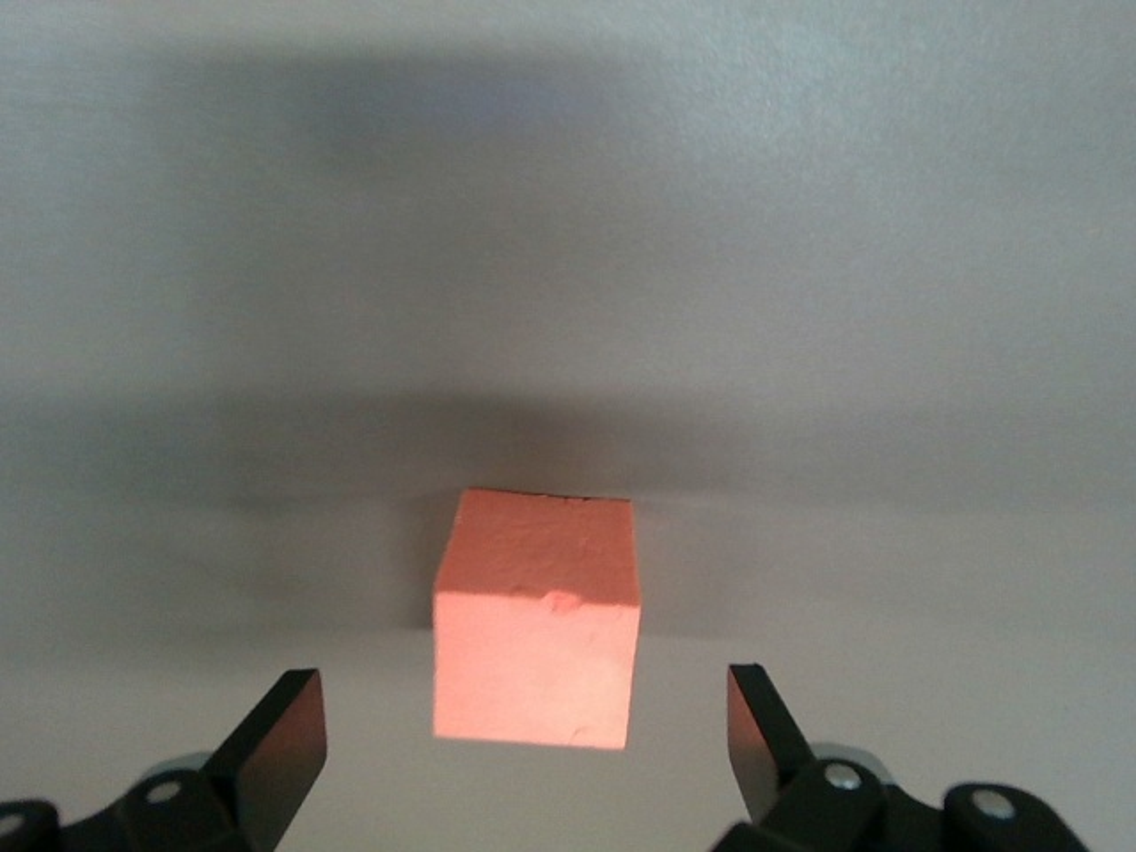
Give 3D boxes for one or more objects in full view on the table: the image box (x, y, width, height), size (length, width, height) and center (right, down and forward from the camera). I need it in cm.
- orange cube: [433, 488, 208, 261]; [6.0, 5.8, 5.7]; [-1.0, 6.2, 23.2] cm

